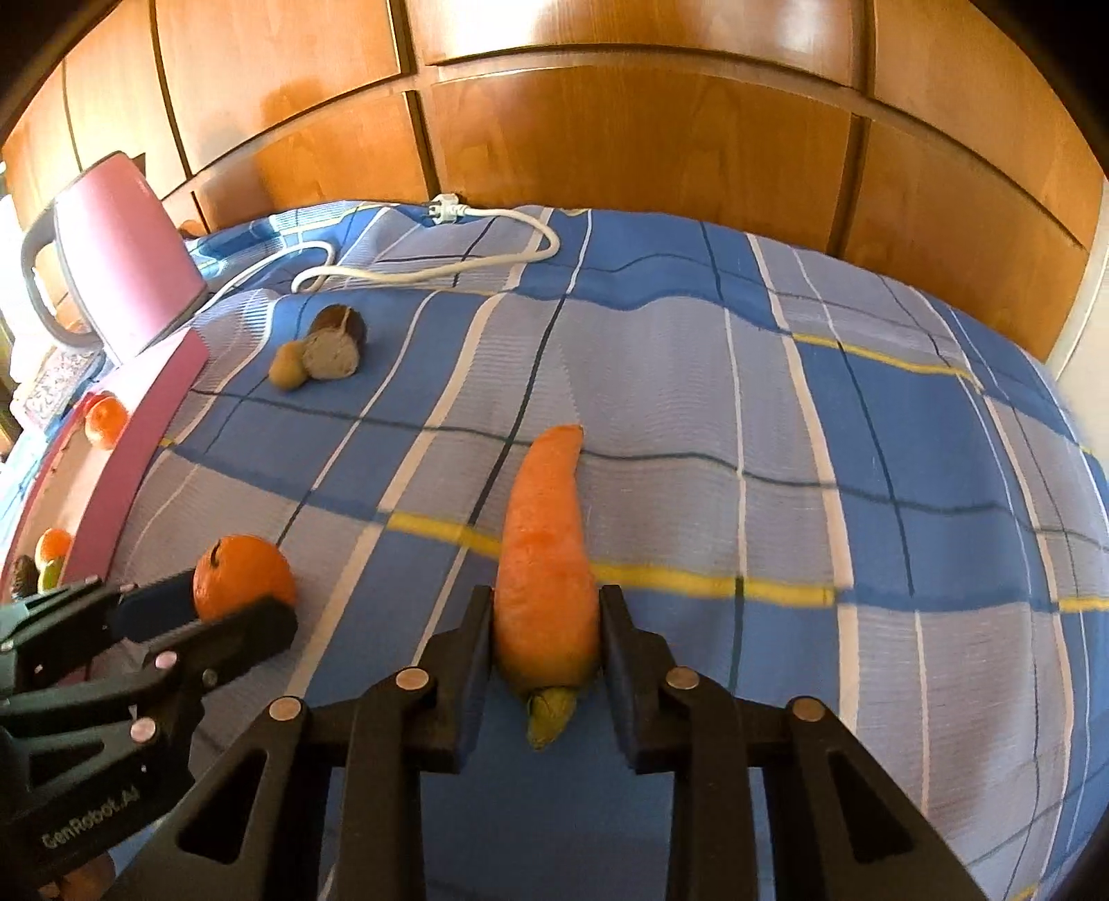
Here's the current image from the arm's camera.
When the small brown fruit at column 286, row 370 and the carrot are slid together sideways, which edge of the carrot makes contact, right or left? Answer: left
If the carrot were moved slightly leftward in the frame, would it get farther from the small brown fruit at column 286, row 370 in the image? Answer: no
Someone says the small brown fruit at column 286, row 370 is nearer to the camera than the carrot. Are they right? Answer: no
